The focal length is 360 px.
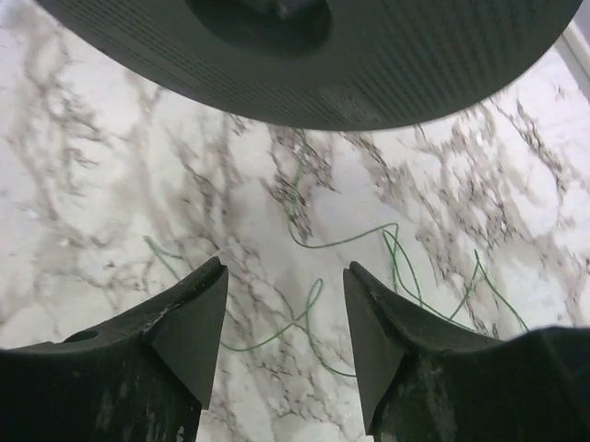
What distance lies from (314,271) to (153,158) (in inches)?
7.19

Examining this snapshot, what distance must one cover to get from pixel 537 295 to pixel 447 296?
8.2 cm

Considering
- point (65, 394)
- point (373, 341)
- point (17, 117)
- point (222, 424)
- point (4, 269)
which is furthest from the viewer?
point (17, 117)

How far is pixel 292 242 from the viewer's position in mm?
321

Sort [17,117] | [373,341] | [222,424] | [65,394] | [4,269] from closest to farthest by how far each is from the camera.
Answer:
[65,394], [373,341], [222,424], [4,269], [17,117]

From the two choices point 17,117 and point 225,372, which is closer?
point 225,372

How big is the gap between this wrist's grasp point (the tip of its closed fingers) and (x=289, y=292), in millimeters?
165

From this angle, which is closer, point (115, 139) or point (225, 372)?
point (225, 372)

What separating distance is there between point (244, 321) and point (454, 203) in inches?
8.61

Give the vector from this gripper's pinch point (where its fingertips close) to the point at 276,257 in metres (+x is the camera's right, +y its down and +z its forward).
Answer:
(-0.013, 0.010, 0.168)

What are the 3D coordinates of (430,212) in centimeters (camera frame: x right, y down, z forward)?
(12.2, -1.1, 33.3)

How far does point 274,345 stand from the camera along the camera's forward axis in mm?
298

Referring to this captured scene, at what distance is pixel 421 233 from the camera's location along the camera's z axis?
0.327 metres

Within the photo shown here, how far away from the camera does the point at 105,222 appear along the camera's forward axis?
12.60 inches

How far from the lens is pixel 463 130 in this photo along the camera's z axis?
35.6 cm

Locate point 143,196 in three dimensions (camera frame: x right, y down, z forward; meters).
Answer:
(-0.140, -0.025, 0.327)

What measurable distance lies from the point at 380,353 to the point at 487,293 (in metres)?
0.279

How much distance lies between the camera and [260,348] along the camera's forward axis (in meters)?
0.297

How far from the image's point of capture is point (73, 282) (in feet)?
1.003

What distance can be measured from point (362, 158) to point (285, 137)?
7.7 centimetres

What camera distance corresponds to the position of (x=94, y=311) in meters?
0.300

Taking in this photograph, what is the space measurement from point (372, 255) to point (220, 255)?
0.134 metres

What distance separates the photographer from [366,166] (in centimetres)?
34.2

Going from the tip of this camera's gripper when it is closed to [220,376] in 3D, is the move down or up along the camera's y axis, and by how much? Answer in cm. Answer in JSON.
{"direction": "down", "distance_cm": 10.4}

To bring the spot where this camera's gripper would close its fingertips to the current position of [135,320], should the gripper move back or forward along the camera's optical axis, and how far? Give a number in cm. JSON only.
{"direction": "back", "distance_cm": 6.1}

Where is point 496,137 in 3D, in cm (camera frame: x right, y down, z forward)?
(19.7, -8.5, 35.5)

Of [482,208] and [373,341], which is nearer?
[373,341]
